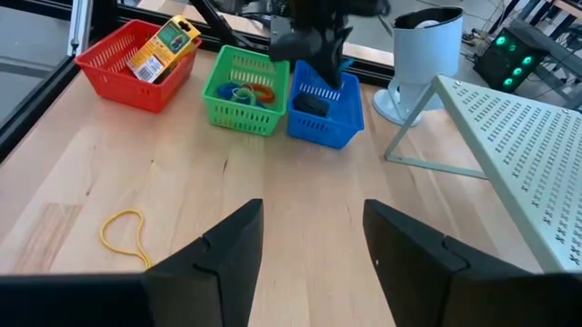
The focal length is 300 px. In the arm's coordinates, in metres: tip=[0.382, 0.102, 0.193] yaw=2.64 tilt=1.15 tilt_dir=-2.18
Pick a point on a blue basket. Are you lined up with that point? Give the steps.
Blue basket: pixel (330, 131)
Where the gripper would land if it went straight down: below the image
Offset right in the image ≈ 0.089 m
Offset up in the image ≈ 0.276 m
Image right, in the arm's axes = (cos(yaw), sin(yaw)) = (cos(2.64), sin(2.64)) = (-0.877, 0.481)
Image up, in the arm's axes = (-sin(yaw), cos(yaw)) = (-0.481, -0.877)
Move = offset right × image right + offset up × image up = 0.089 × (-0.877, 0.481) + 0.276 × (-0.481, -0.877) = (-0.211, -0.199) m
Target = tip + move = (0.382, 0.102) + (-0.211, -0.199) = (0.171, -0.097) m
Distance to move = √((-0.211)² + (-0.199)²) = 0.290 m
Lined up (within 0.02 m)? 0.290 ≥ 0.02, so no
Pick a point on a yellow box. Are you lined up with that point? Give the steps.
Yellow box: pixel (168, 45)
Where the gripper would land if it went straight down: below the image
Offset right in the image ≈ -0.166 m
Offset up in the image ≈ 0.371 m
Image right, in the arm's axes = (cos(yaw), sin(yaw)) = (cos(2.64), sin(2.64)) = (-0.877, 0.481)
Image up, in the arm's axes = (-sin(yaw), cos(yaw)) = (-0.481, -0.877)
Move = offset right × image right + offset up × image up = -0.166 × (-0.877, 0.481) + 0.371 × (-0.481, -0.877) = (-0.033, -0.405) m
Target = tip + move = (0.382, 0.102) + (-0.033, -0.405) = (0.349, -0.303) m
Distance to move = √((-0.033)² + (-0.405)²) = 0.406 m
Lined up (within 0.02 m)? 0.406 ≥ 0.02, so no
